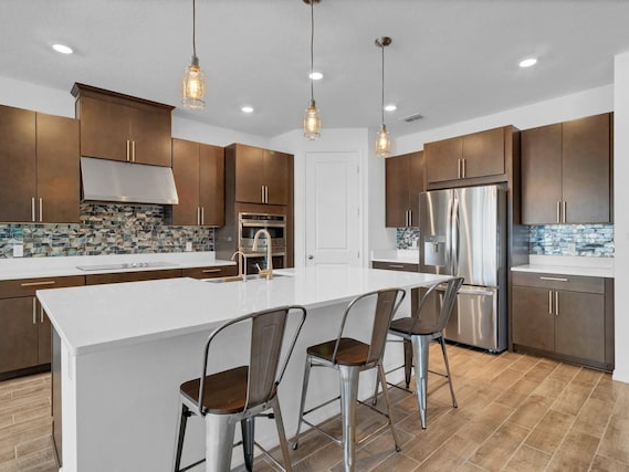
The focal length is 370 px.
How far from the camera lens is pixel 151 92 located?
12.2ft

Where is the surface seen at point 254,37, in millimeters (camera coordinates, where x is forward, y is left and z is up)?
(2722, 439, 1464)

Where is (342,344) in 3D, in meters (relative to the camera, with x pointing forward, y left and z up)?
(2.09, -0.16, -0.61)

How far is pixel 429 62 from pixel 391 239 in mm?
2792

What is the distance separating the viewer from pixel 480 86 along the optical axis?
3.62 meters

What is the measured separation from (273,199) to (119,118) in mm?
1951

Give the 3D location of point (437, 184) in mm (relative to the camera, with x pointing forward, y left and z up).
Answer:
(4502, -1495, 632)

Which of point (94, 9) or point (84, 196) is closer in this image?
point (94, 9)

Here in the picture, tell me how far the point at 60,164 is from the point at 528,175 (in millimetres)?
4658

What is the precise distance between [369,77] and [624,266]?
2660 mm

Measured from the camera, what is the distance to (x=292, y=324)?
213 cm

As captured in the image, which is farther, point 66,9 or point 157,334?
point 66,9

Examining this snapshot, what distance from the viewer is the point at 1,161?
3184mm

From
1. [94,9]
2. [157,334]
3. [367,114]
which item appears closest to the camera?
[157,334]

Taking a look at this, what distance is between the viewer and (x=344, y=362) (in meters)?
1.82

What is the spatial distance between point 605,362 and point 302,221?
3.50 m

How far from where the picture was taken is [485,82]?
3523mm

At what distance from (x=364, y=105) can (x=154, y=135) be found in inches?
92.0

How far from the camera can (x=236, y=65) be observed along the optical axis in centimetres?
319

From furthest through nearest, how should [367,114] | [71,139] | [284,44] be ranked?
[367,114]
[71,139]
[284,44]

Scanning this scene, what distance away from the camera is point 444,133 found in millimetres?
4958

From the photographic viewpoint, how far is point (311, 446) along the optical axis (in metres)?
2.12

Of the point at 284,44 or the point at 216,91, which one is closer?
the point at 284,44
